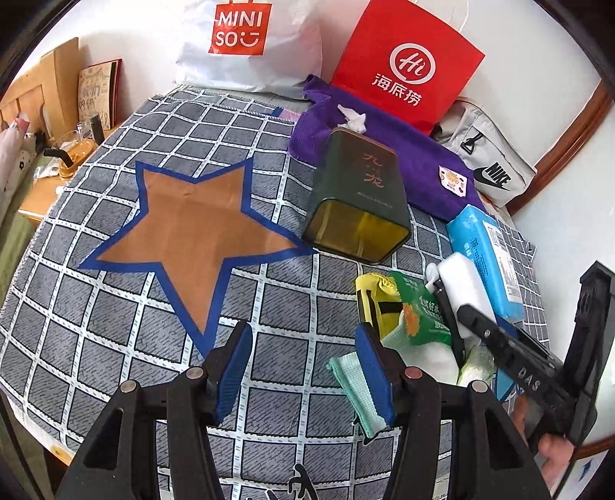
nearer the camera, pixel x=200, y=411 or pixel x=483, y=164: pixel x=200, y=411
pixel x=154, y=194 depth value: 177 mm
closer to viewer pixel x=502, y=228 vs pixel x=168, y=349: pixel x=168, y=349
